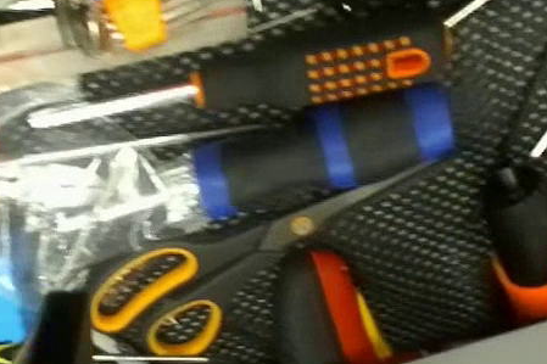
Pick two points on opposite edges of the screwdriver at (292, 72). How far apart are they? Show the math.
True span ≈ 18.5 cm
Endpoints: (28, 125), (447, 41)
Apparent span = √((447 - 28)² + (125 - 41)²) = 427 px
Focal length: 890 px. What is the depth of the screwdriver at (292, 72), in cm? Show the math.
Depth = focal length × true span / apparent span = 890 × 18.5 / 427 = 38.6 cm
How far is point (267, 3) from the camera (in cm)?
37.9
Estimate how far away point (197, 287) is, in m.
0.470
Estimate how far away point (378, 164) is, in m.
0.408
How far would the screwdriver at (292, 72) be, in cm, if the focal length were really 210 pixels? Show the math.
Depth = focal length × true span / apparent span = 210 × 18.5 / 427 = 9.1 cm
